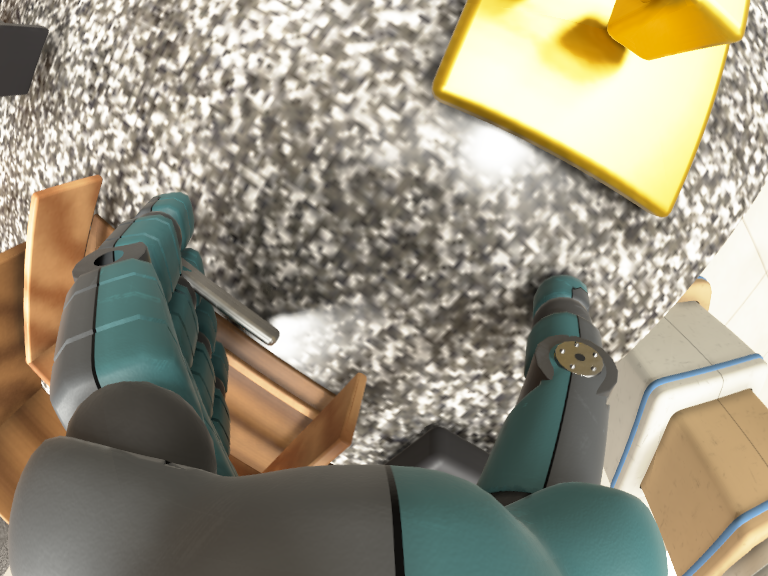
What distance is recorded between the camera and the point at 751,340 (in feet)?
3.410

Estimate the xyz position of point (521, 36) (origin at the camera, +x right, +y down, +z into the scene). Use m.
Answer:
(0.055, -0.101, 0.117)

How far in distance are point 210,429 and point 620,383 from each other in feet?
1.958

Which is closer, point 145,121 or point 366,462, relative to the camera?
point 145,121

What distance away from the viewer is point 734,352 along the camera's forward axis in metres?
0.388

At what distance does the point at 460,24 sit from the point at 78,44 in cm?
24.1

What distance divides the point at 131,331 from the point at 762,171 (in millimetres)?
302

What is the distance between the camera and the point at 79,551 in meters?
0.021

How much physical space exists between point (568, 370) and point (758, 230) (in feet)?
5.177

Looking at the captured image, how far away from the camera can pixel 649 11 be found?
0.228ft

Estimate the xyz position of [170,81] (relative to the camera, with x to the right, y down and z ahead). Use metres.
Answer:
(-0.117, -0.113, 0.156)

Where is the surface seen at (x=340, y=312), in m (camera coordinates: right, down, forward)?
(-0.024, 0.013, 0.201)

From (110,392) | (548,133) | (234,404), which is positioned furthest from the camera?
(234,404)

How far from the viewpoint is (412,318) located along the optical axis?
0.198 metres

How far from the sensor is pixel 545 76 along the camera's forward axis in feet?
0.403

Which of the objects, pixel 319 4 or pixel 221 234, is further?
pixel 221 234

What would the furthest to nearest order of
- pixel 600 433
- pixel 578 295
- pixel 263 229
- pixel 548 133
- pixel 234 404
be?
pixel 234 404 > pixel 263 229 > pixel 578 295 > pixel 548 133 > pixel 600 433

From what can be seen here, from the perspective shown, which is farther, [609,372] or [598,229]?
[598,229]

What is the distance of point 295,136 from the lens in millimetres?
165

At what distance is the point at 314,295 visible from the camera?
0.198m

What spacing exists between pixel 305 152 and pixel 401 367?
0.129 metres

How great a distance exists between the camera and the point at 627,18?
0.270 feet

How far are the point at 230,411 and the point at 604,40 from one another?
310 mm
